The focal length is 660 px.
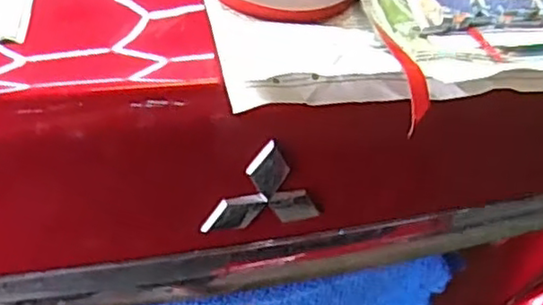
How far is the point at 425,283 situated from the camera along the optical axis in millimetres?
677

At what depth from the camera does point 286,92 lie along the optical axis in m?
0.429

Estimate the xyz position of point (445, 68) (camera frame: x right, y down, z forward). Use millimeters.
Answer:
(118, -57, 452)

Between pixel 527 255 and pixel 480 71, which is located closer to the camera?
pixel 480 71

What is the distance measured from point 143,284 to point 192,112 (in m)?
0.167

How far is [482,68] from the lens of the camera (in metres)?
0.458

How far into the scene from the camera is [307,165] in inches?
19.59

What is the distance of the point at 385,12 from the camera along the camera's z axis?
500 mm

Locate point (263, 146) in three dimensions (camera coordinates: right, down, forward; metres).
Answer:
(-0.006, -0.004, 0.463)

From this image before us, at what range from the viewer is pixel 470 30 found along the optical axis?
491 mm

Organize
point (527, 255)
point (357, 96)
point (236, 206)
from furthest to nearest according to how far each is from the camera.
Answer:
point (527, 255) → point (236, 206) → point (357, 96)

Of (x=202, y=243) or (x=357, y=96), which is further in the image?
(x=202, y=243)

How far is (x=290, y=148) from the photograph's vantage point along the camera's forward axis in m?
0.477

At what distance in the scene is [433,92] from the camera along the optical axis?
1.498 ft

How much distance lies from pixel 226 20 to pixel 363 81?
0.107 metres

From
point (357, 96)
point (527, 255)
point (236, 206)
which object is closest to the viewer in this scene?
point (357, 96)

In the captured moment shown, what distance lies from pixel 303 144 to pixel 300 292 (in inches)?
7.78

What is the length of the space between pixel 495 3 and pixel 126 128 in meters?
0.308

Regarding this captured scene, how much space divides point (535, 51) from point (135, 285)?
351mm

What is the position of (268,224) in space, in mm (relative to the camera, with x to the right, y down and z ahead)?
(-2, 56, 515)

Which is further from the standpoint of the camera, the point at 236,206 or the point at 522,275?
the point at 522,275

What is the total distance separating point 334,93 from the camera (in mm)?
438

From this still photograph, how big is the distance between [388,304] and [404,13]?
0.319m
